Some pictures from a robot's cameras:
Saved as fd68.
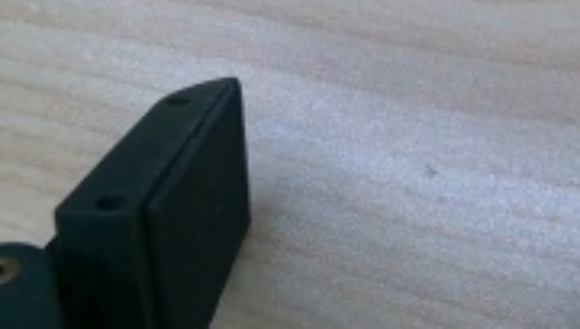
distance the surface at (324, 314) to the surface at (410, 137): 32 mm
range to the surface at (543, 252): 106 mm
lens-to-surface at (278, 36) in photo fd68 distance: 127 mm
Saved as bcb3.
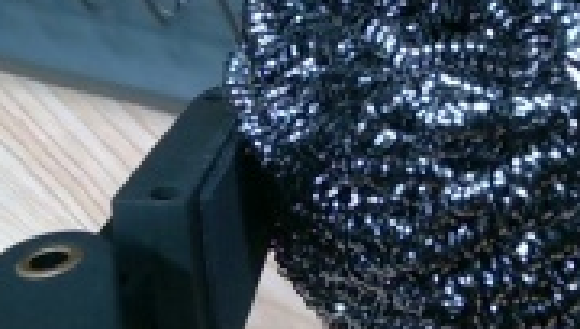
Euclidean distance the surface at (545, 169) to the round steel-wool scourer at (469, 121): 9 mm
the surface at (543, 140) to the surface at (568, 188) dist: 6 mm
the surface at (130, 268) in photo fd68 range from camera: 68 mm
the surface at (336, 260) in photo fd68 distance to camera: 111 mm
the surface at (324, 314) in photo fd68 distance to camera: 108 mm
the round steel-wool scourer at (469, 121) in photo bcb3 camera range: 68 mm
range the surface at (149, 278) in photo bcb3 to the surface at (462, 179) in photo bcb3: 33 mm
